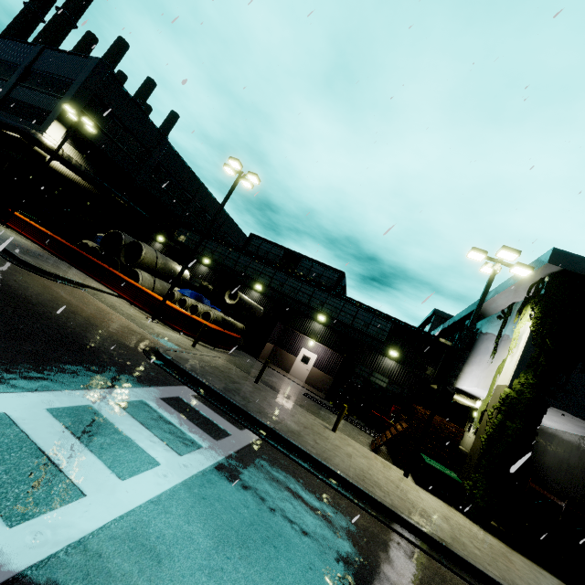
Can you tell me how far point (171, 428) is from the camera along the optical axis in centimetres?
620

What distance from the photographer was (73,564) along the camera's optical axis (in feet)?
9.12

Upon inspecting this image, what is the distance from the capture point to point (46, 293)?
1093 cm

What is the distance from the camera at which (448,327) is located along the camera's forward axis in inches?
1006

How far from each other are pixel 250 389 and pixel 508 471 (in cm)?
983

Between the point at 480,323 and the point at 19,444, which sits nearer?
the point at 19,444

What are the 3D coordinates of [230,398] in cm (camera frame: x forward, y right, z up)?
(926, -195, -337)

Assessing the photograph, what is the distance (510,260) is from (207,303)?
64.0 feet

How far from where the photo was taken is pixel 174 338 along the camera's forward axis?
14555 mm

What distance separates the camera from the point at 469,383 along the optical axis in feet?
55.3

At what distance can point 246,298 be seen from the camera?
20906mm

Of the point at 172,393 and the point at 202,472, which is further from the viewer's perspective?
the point at 172,393

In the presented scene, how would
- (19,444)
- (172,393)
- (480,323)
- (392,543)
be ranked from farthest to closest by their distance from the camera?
1. (480,323)
2. (172,393)
3. (392,543)
4. (19,444)

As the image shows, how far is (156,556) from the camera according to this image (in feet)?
10.8

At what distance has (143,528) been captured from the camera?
354 centimetres

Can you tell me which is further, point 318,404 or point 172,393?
point 318,404

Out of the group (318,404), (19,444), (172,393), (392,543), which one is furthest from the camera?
(318,404)

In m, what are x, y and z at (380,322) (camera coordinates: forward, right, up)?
(22.34, 6.74, -2.27)

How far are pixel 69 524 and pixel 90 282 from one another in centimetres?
1638

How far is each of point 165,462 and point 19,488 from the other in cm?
209

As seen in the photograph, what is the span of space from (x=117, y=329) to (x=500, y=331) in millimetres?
18315

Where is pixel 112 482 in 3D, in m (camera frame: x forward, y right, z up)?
(3.98, -2.45, -2.58)

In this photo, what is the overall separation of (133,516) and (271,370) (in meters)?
18.2
